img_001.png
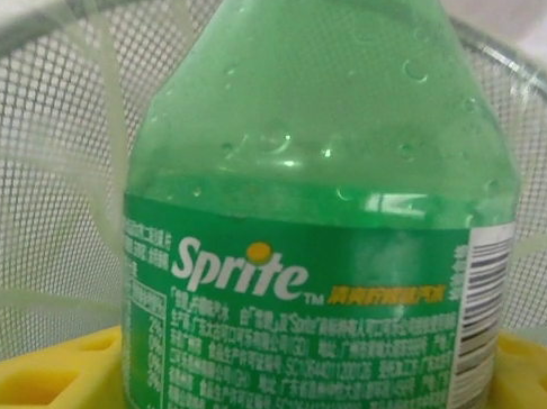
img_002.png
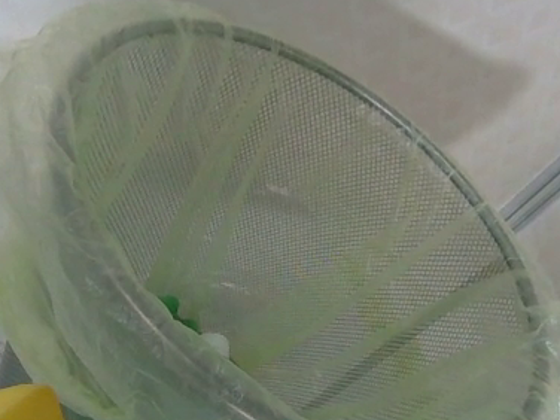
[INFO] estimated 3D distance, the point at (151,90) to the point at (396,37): 0.368 m
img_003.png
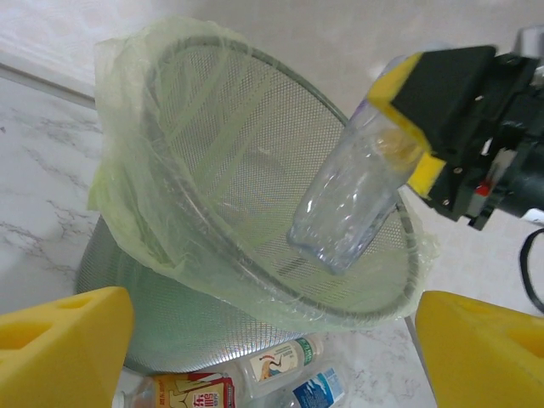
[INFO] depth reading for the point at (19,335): 0.072 m
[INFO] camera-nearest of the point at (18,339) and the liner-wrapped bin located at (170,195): The point at (18,339)
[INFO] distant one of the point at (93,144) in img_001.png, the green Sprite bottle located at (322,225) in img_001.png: The point at (93,144) in img_001.png
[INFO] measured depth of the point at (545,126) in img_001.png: 0.171 m
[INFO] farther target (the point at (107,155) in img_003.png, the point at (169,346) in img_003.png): The point at (169,346) in img_003.png
